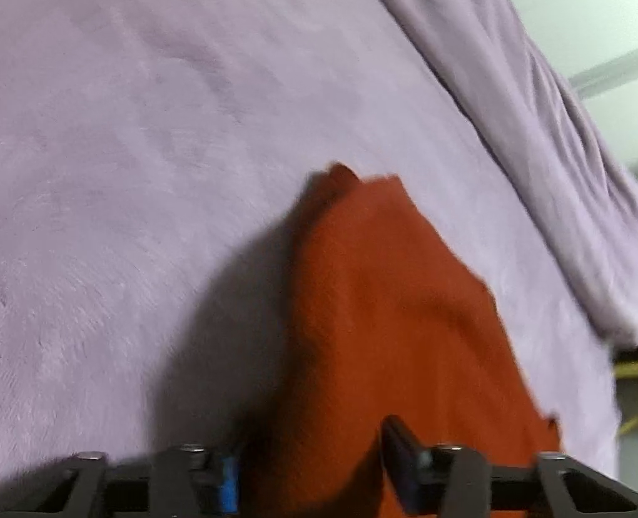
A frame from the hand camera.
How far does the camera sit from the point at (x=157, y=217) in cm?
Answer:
Relative to the camera, the point at (x=157, y=217) sits at a depth of 15.8 cm.
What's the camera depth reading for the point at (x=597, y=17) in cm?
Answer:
The distance between the lens and the point at (x=597, y=17) is 147.9 cm.
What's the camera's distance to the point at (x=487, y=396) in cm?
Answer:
The picture puts the point at (x=487, y=396) at a depth of 24.7 cm.
